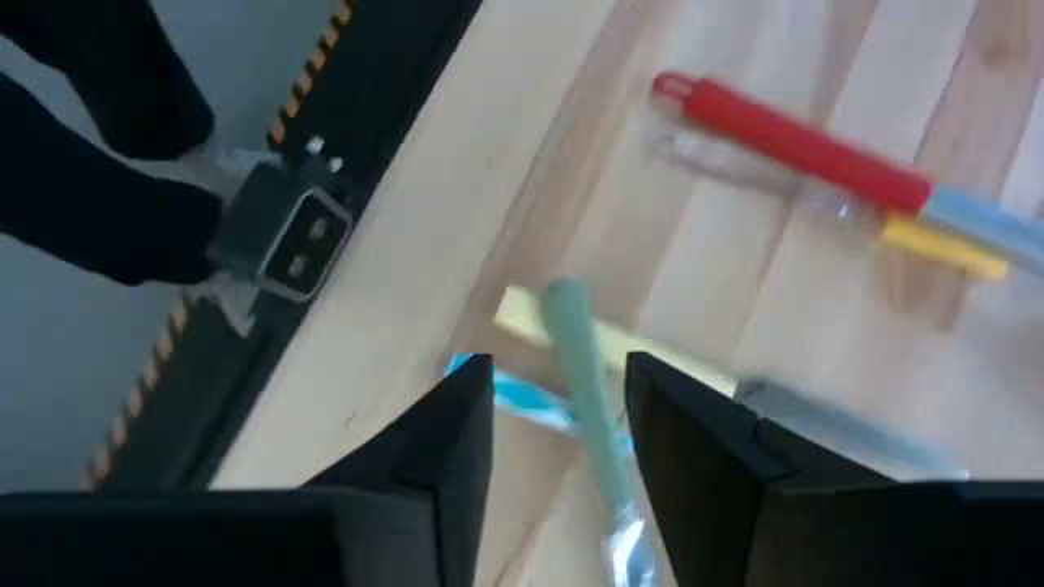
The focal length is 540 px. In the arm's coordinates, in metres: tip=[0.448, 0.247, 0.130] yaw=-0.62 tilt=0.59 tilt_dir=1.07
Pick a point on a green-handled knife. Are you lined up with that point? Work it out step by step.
Green-handled knife: at (571, 333)
Spot straight below the gripper: (567, 398)
Error right in the image ≈ 0.002 m
Error up in the image ≈ 0.027 m
Image right, in the arm's axes = (cos(yaw), sin(yaw)) = (cos(-0.62), sin(-0.62)) = (0.814, -0.581)
Image up, in the arm's axes = (-sin(yaw), cos(yaw)) = (0.581, 0.814)
Move = error right × image right + error up × image up = 0.002 × (0.814, -0.581) + 0.027 × (0.581, 0.814) = (0.017, 0.021) m
New position = tip + move = (0.448, 0.247) + (0.017, 0.021) = (0.465, 0.268) m
Distance to move = √(0.017² + 0.021²) = 0.027 m
Lined up (within 0.02 m)? 0.027 ≥ 0.02, so no
